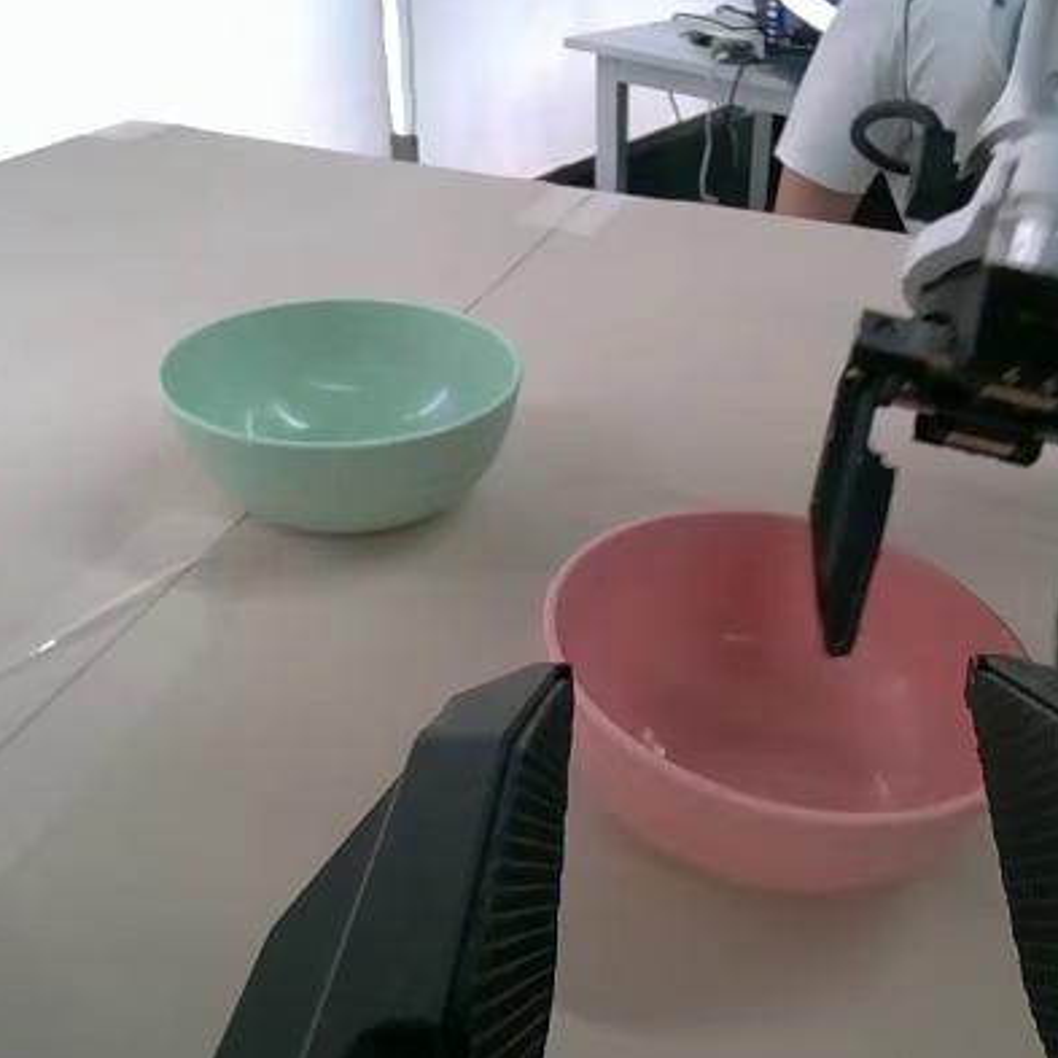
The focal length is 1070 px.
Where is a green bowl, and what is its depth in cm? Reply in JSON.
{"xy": [343, 415], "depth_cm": 47.0}
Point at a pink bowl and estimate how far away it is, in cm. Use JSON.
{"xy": [779, 765], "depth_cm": 31.6}
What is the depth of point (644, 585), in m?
0.33
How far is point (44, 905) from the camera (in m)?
0.27
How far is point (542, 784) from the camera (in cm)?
8.1
